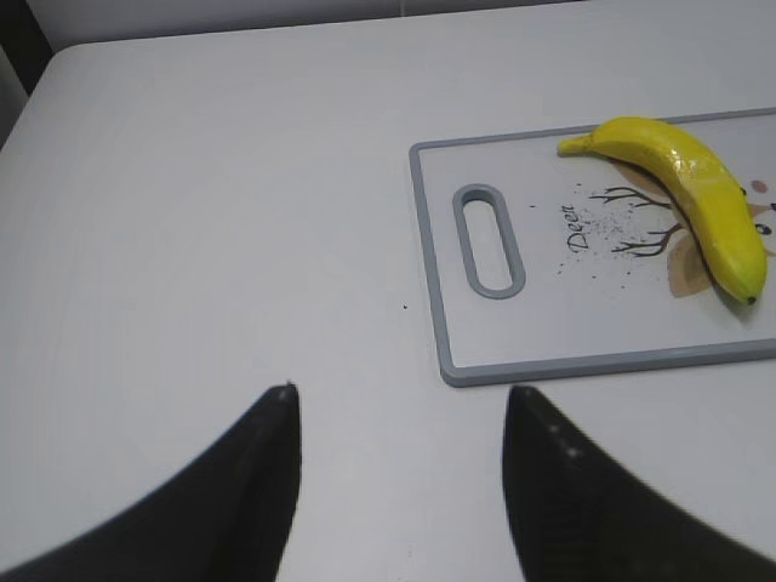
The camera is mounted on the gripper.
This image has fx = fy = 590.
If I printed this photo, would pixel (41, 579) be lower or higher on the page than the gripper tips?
lower
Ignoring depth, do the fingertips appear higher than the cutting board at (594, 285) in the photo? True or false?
false
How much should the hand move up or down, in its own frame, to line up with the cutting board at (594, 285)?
down by 76 mm
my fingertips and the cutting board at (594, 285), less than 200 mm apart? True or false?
false
